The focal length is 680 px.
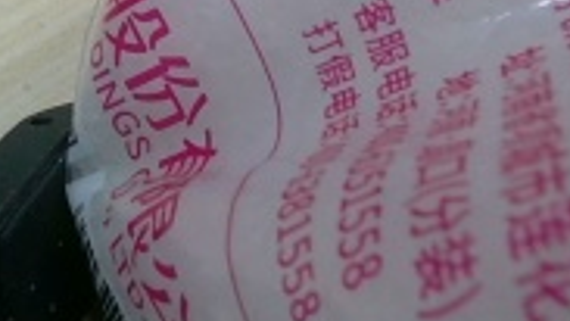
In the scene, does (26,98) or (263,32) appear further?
(26,98)

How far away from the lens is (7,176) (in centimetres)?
8.0

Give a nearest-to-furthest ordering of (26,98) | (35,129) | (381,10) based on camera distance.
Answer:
(381,10)
(35,129)
(26,98)

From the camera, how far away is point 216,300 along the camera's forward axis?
6.4 centimetres

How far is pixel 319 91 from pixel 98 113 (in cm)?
2.7

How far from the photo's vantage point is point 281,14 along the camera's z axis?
0.074m

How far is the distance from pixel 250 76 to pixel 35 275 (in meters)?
0.033

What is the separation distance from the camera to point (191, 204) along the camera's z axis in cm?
7.1

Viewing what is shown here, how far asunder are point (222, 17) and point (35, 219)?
0.103 ft

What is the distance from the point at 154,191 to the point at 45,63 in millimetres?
54

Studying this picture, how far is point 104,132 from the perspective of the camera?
0.082 metres

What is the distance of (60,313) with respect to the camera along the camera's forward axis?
0.270ft

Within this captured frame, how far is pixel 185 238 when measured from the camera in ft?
0.225

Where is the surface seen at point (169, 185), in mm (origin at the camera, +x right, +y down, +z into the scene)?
(-13, 3, 76)

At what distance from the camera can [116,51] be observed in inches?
3.10

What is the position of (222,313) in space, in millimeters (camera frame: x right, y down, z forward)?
(-6, 14, 63)
